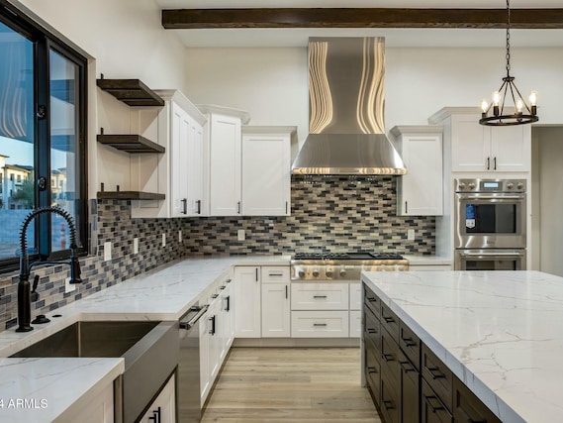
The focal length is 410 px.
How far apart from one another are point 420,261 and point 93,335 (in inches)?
125

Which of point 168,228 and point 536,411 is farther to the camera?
point 168,228

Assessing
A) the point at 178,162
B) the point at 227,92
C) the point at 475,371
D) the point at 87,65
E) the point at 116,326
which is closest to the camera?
the point at 475,371

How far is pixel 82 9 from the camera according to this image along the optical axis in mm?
2438

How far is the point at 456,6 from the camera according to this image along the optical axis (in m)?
3.82

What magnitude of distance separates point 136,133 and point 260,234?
2.09 metres

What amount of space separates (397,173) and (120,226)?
8.92 ft

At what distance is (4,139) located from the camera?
194cm

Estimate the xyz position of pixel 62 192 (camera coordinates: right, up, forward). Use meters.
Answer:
(-1.24, 0.11, 2.38)

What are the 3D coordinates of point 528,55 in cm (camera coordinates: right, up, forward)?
(285, 179, 466)

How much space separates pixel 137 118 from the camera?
3.10 meters

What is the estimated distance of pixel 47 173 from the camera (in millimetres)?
2203

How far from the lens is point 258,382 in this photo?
335 centimetres

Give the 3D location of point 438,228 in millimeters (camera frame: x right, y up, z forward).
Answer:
(1772, -189, 4581)

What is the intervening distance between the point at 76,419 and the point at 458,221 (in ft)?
12.8

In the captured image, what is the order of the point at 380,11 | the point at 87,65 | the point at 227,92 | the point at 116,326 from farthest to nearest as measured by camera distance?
the point at 227,92 > the point at 380,11 > the point at 87,65 > the point at 116,326

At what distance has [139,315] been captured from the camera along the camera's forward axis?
204 cm

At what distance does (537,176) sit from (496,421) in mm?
5236

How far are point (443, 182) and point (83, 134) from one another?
11.4ft

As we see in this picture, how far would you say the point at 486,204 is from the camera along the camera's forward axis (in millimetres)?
4142

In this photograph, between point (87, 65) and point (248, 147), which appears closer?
point (87, 65)

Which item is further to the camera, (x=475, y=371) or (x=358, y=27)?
(x=358, y=27)

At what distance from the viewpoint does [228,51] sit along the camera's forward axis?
188 inches
